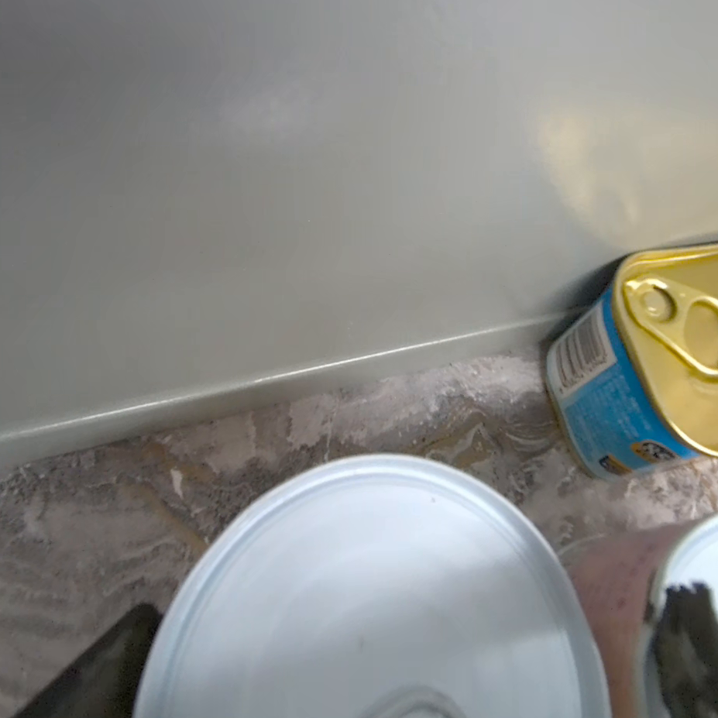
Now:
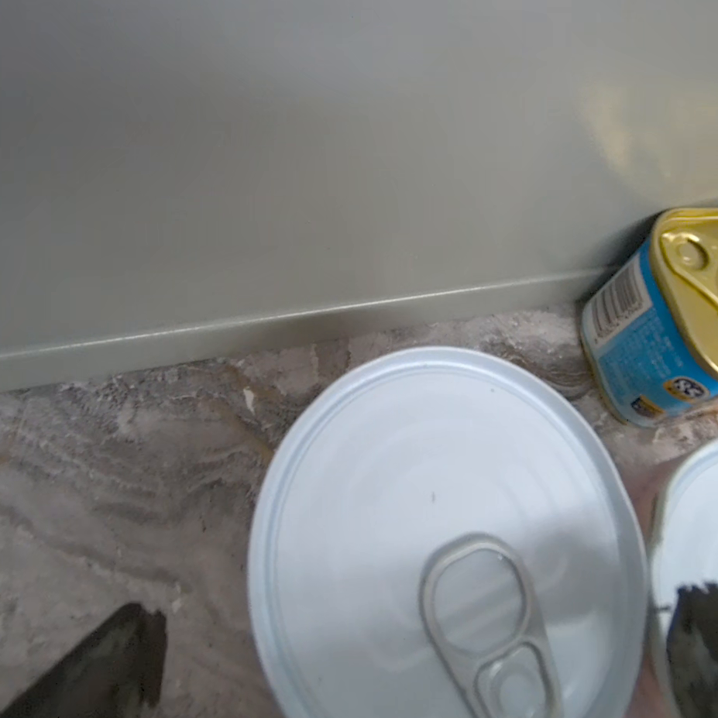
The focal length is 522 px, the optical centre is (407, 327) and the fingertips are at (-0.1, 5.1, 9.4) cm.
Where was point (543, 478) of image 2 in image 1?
[493, 609]
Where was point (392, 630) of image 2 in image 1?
out of view
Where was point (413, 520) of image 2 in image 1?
[337, 671]
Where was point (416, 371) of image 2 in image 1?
[349, 482]
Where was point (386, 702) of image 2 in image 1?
out of view
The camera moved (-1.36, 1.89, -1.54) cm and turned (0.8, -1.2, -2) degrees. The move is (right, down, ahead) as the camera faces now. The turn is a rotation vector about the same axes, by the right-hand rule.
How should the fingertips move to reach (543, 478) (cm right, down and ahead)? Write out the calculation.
Same point in image 1: (493, 609)
Lens distortion: small
Corrected for the turn = (493, 609) rotated by (-0.8, 1.2, 2) degrees = (495, 623)
Parallax in y = 623 - 478 = 145 px
Pixels from centre = 623 - 327 = 296 px
Depth = (focal length · move down - pixels from centre · move ahead) / parallax = (522 · 1.89 - 296 · (-1.54)) / 145 = (986.58 - (-455.84)) / 145 = 1442.42 / 145 = 9.9 cm
Right of the camera ≈ 2.6 cm
Down from the camera ≈ 2.7 cm
From the fingertips = (right, down, depth) - fingertips = (2.6, 2.7, 9.9) - (-0.1, 5.1, 9.4) = (2.7, -2.4, 0.5) cm
Between the fingers? no
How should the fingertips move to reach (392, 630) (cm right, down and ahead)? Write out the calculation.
Same point in image 1: out of view, so can't triangulate
Depth by eye ≈ 9.1 cm
Right of the camera ≈ -0.3 cm
Down from the camera ≈ 4.9 cm
From the fingertips = (right, down, depth) - fingertips = (-0.3, 4.9, 9.1) - (-0.1, 5.1, 9.4) = (-0.2, -0.2, -0.3) cm
Between the fingers? yes
